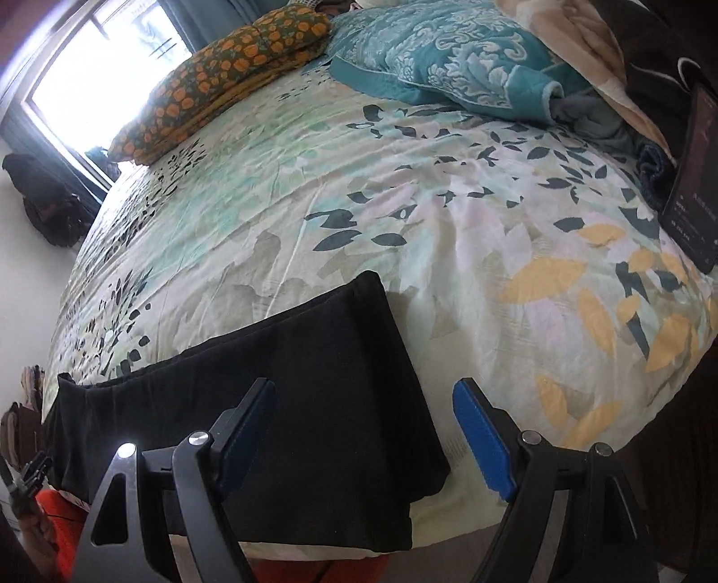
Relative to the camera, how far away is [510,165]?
19.0 centimetres

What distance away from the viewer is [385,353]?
141mm

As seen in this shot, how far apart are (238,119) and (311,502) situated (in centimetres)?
83.3

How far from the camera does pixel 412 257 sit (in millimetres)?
179

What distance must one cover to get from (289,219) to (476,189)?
0.17m

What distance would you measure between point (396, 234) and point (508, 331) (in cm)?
10.6

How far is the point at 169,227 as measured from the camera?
1.293 ft

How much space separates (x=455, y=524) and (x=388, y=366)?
101 millimetres

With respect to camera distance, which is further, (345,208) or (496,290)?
(345,208)

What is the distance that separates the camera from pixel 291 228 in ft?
0.79

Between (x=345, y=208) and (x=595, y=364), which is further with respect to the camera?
(x=345, y=208)

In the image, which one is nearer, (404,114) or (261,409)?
(261,409)

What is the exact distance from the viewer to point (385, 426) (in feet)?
0.41

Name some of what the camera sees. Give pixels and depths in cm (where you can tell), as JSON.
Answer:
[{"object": "pants", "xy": [315, 380], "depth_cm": 14.5}, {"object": "bare sheet", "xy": [470, 269], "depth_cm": 15.9}, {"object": "window", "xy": [90, 76]}, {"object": "dark tablet", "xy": [690, 187]}]

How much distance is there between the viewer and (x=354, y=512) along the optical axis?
0.11 m

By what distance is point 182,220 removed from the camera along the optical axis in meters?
0.38

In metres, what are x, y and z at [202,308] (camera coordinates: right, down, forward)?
(-0.156, 0.000, 0.236)

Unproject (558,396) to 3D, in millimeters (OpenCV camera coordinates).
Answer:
(97, 44, 108)
